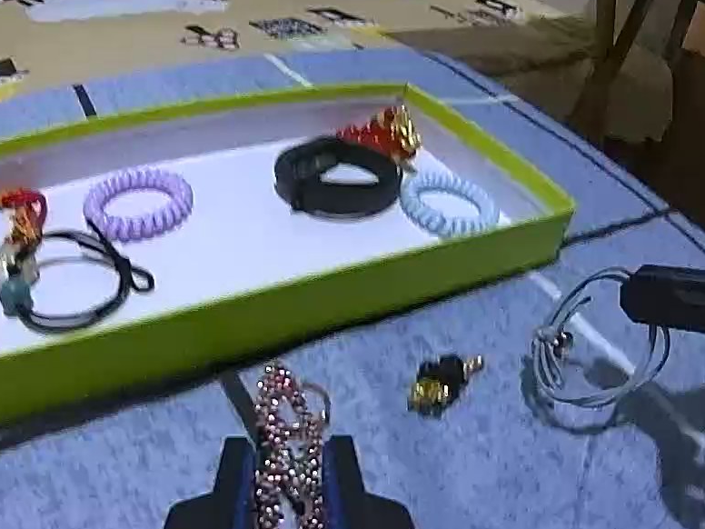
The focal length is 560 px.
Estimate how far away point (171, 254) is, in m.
0.237
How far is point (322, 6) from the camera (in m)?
0.862
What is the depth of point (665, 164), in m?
1.037
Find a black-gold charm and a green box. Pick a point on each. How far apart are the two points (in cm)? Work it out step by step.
Black-gold charm: at (441, 380), depth ≈ 18.9 cm
Green box: at (113, 355), depth ≈ 16.9 cm
Gap across the image ≈ 10.9 cm
Depth gap = 18.9 - 16.9 = 2.0 cm
Straight-line distance = √(gap across the image² + depth gap²) = √(10.9² + 2.0²) = 11.1 cm
